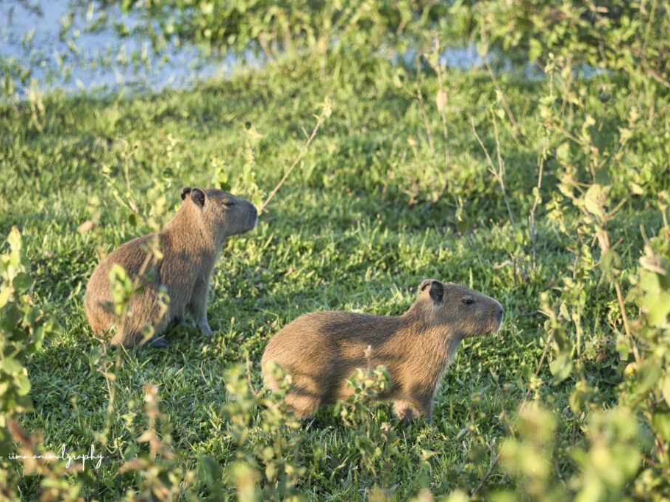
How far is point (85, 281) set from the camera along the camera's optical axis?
901 cm

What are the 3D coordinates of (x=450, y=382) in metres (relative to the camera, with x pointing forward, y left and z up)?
(7.55, -0.64, -0.73)

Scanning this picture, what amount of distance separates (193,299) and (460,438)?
2.33 m

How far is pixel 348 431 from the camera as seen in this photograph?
260 inches

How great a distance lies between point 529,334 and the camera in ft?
27.0

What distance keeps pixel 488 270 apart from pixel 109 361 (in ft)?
10.2

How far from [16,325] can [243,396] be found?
3.19 feet

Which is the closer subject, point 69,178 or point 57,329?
point 57,329

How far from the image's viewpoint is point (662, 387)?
390 centimetres

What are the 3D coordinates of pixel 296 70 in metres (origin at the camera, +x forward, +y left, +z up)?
(15.98, 0.45, 2.10)

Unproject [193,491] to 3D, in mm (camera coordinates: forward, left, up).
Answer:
(5557, 572, -974)

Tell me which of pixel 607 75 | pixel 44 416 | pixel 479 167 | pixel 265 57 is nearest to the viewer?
pixel 44 416

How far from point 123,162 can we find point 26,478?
745 centimetres

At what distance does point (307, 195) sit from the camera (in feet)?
37.1

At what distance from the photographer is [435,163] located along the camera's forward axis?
38.3ft

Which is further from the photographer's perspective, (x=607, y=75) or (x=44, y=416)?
(x=607, y=75)

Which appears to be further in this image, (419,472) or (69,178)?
(69,178)

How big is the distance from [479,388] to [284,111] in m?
7.60

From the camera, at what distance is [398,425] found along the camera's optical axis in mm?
6806

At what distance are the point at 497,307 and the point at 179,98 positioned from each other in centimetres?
886

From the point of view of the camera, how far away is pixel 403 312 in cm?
850

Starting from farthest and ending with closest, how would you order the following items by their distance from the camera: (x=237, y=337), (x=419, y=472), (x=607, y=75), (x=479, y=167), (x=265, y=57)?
(x=265, y=57) > (x=607, y=75) > (x=479, y=167) > (x=237, y=337) > (x=419, y=472)

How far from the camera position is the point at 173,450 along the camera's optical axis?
6.14 meters
